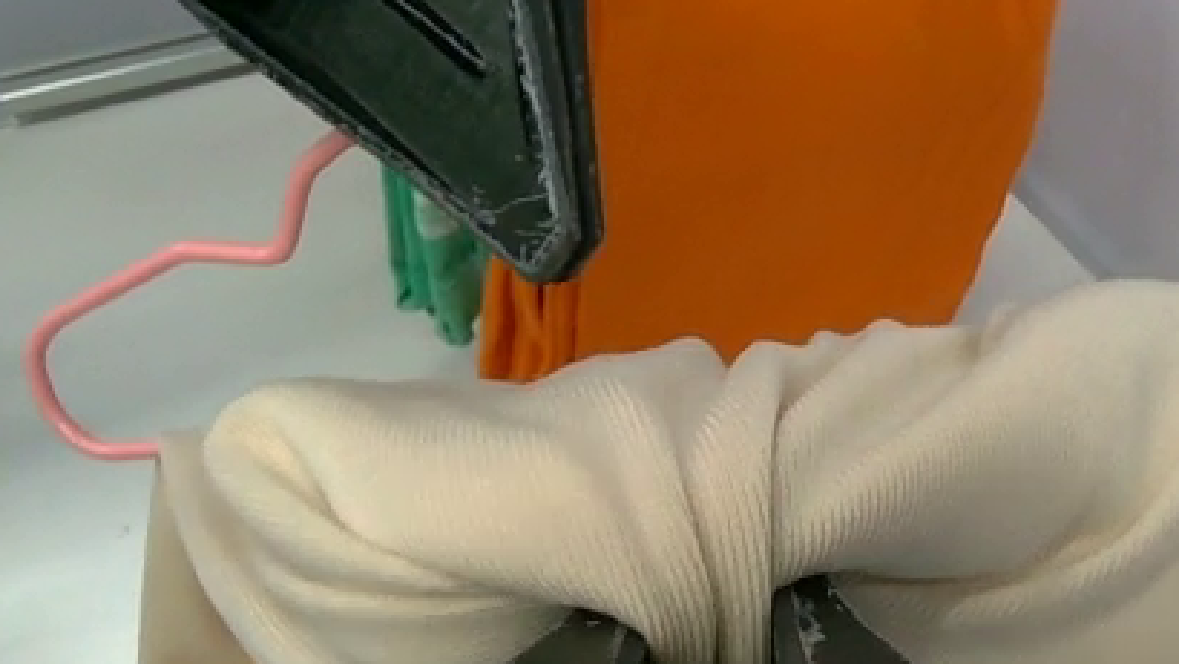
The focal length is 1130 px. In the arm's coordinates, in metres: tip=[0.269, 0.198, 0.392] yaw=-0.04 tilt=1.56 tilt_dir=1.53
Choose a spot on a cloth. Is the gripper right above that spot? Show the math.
Cloth: pixel (976, 455)
Going straight down, the gripper lands at: (716, 558)
Offset right in the image: about 0.027 m
Offset up in the image: about -0.001 m
Image right, in the arm's axes = (cos(yaw), sin(yaw)) = (cos(-0.04), sin(-0.04)) = (0.999, -0.040)
Image up, in the arm's axes = (-sin(yaw), cos(yaw)) = (0.040, 0.999)
Move = offset right * image right + offset up * image up = 0.027 * (0.999, -0.040) + (-0.001) * (0.040, 0.999) = (0.027, -0.002) m
Target = tip + move = (0.269, 0.198) + (0.027, -0.002) = (0.296, 0.196) m
Distance to move = sqrt(0.027^2 + (-0.002)^2) = 0.027 m
Lined up (within 0.02 m)? 0.027 >= 0.02, so no
